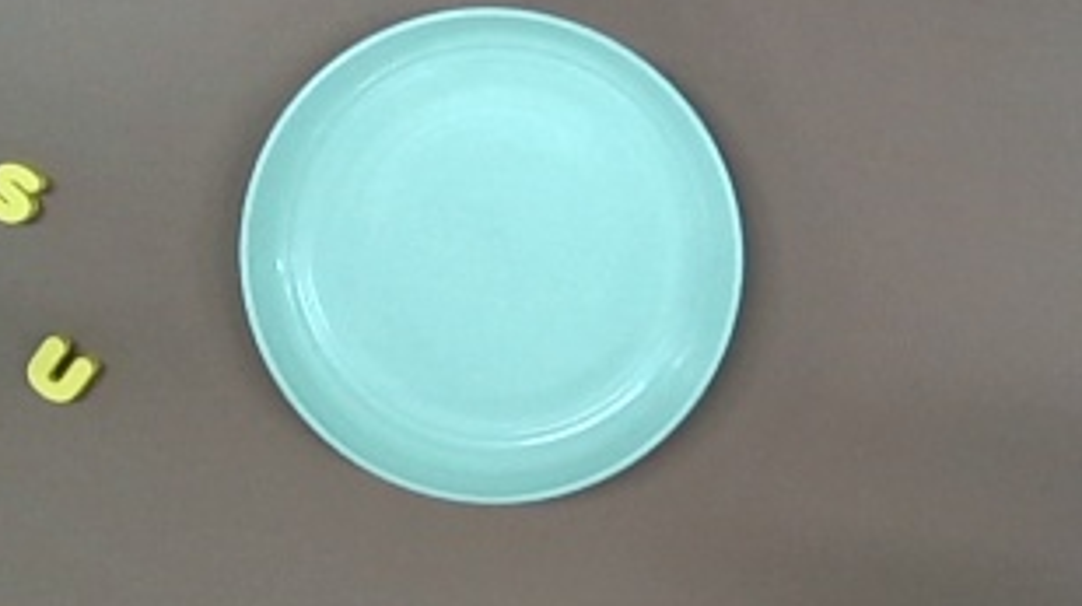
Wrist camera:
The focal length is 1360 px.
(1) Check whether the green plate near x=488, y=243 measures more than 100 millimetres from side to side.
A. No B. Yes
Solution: B.
